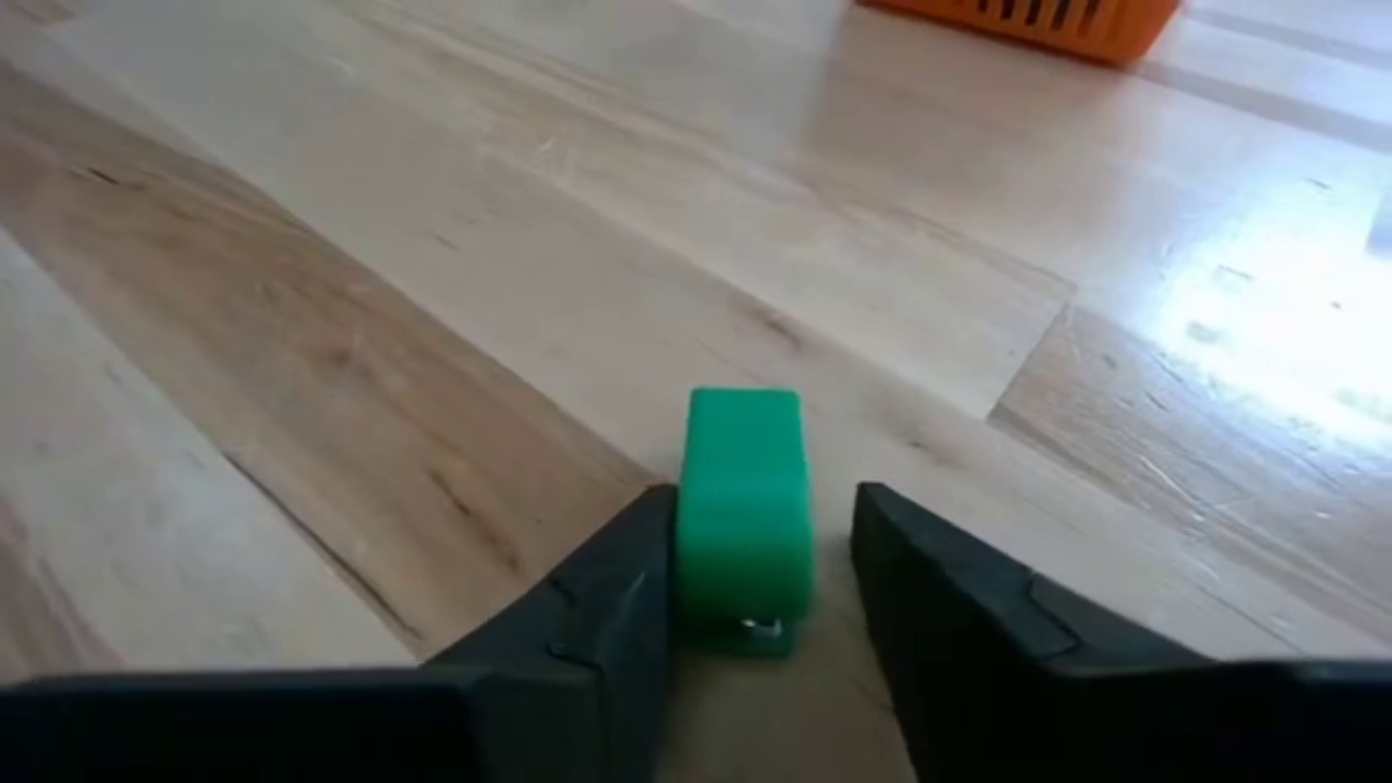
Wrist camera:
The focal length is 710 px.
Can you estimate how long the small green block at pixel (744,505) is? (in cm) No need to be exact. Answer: 4 cm
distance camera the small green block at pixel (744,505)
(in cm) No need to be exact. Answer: 9 cm
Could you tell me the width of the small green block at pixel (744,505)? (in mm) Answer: 17 mm
